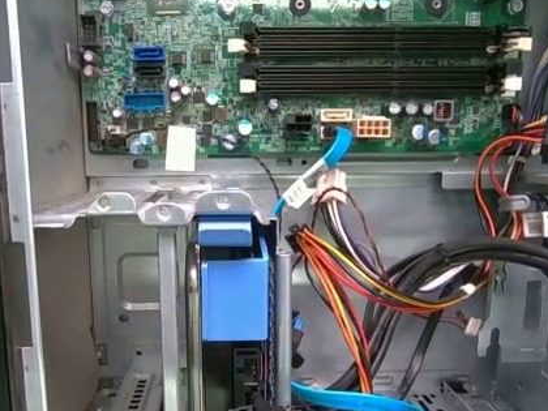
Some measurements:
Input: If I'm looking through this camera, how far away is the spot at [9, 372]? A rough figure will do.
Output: 14cm.
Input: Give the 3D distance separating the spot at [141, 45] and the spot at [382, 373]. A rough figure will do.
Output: 25cm.
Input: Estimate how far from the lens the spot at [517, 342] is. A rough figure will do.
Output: 28cm.
